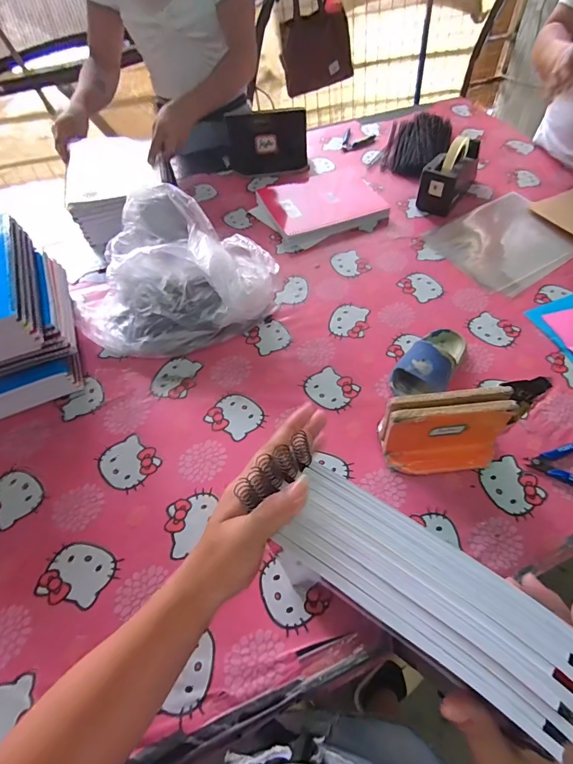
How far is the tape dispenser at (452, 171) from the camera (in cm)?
89.7
